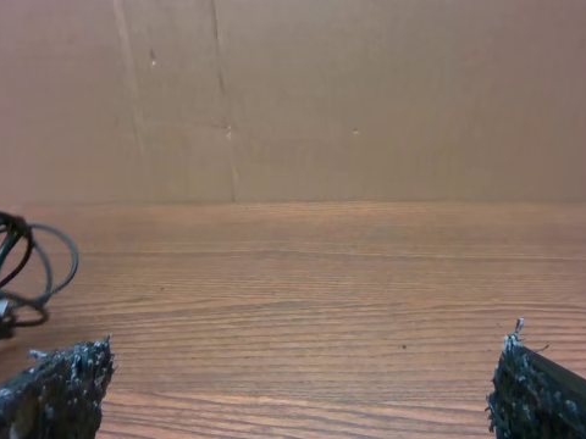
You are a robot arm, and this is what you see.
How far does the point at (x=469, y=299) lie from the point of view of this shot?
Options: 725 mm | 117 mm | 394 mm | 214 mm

394 mm

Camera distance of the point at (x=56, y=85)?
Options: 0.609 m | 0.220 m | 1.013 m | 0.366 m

0.609 m

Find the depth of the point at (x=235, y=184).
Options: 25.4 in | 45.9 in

25.4 in

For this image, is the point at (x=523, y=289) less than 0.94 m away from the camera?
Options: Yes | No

Yes

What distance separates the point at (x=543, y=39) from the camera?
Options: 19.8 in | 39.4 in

19.8 in

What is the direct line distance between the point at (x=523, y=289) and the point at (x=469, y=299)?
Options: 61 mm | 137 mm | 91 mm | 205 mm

61 mm

